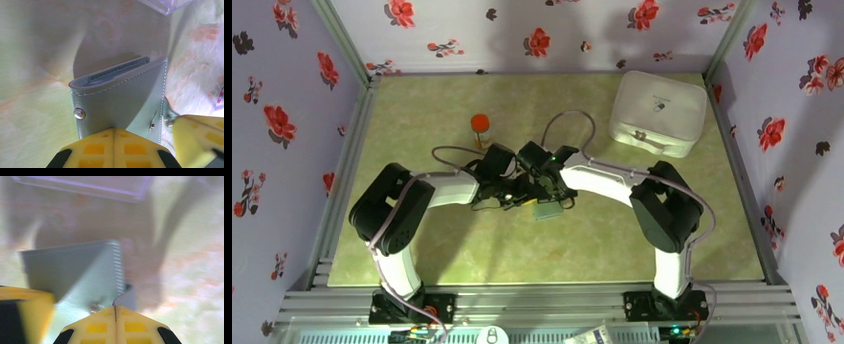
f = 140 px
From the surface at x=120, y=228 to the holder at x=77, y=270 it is 2.0 in.
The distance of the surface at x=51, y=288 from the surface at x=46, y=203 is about 2.8 in.
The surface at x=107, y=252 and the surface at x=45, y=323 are 2.6 in apart.
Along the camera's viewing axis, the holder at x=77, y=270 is 4.2 in out.
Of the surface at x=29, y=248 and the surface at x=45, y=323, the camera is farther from the surface at x=29, y=248.
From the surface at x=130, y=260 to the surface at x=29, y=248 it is 3.5 in.
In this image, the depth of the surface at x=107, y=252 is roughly 4.1 in.
